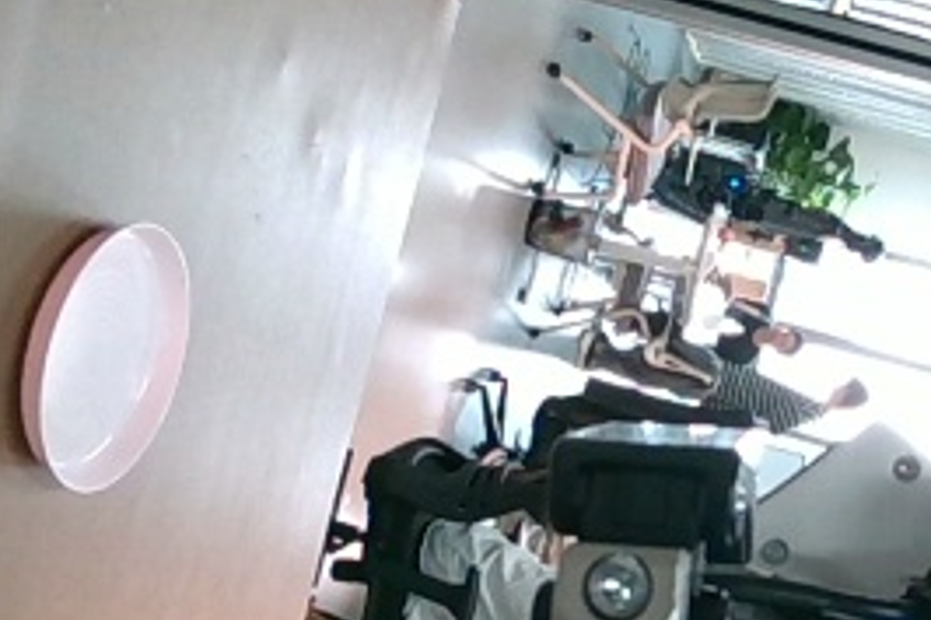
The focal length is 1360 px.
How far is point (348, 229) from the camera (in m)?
1.361
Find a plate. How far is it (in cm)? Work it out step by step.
Position in the image: (110, 341)
Opposite edges: (70, 490), (137, 225)
Apparent size = √((137 - 70)² + (490 - 225)²) = 273 px
Actual size ≈ 18.5 cm
Depth = focal length × actual size / apparent size = 1360 × 18.5 / 273 = 92.2 cm
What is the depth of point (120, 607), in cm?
107.3
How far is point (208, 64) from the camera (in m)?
0.965
